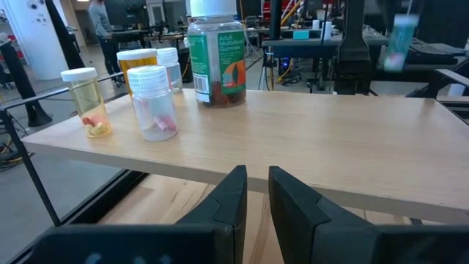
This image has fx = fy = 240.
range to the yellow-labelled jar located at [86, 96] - 21.3 cm
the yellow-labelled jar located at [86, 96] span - 6.3 cm
